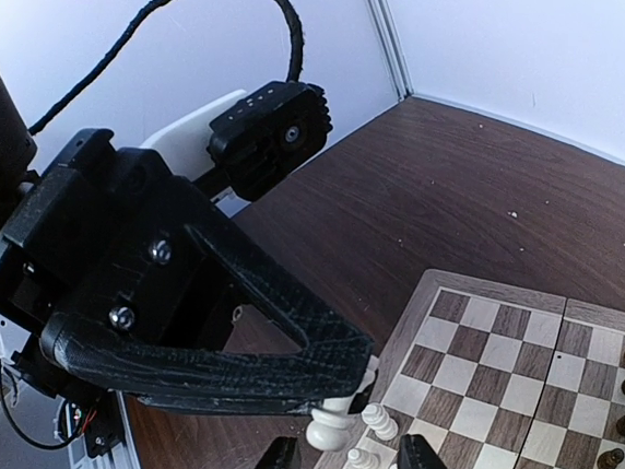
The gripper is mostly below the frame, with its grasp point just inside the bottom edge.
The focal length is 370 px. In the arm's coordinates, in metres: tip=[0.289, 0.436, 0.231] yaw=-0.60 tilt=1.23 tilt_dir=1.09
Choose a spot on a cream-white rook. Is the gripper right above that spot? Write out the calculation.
Cream-white rook: pixel (375, 415)
Going straight down, the gripper lands at: (349, 453)
Offset right in the picture ≈ -0.027 m (as if seen from straight overhead; perspective puts the point's pixel right of the landing spot)
Offset up in the picture ≈ 0.065 m
Picture right, in the arm's axes = (cos(yaw), sin(yaw)) = (cos(-0.60), sin(-0.60)) = (0.825, -0.565)
Picture up, in the arm's axes = (-sin(yaw), cos(yaw)) = (0.565, 0.825)
Move = offset right × picture right + offset up × picture up = -0.027 × (0.825, -0.565) + 0.065 × (0.565, 0.825) = (0.014, 0.069) m
Goal = tip + move = (0.289, 0.436) + (0.014, 0.069) = (0.303, 0.505) m
Length of the move = √(0.014² + 0.069²) = 0.070 m
Lined up (within 0.02 m)? 0.070 ≥ 0.02, so no
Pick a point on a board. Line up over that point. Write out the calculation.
Board: pixel (506, 373)
Going straight down, the gripper lands at: (349, 453)
Offset right in the picture ≈ 0.071 m
Offset up in the picture ≈ 0.098 m
Picture right, in the arm's axes = (cos(yaw), sin(yaw)) = (cos(-0.60), sin(-0.60)) = (0.825, -0.565)
Picture up, in the arm's axes = (-sin(yaw), cos(yaw)) = (0.565, 0.825)
Move = offset right × picture right + offset up × picture up = 0.071 × (0.825, -0.565) + 0.098 × (0.565, 0.825) = (0.114, 0.041) m
Goal = tip + move = (0.289, 0.436) + (0.114, 0.041) = (0.403, 0.477) m
Length of the move = √(0.114² + 0.041²) = 0.121 m
Lined up before the move (within 0.02 m)? 0.121 ≥ 0.02, so no
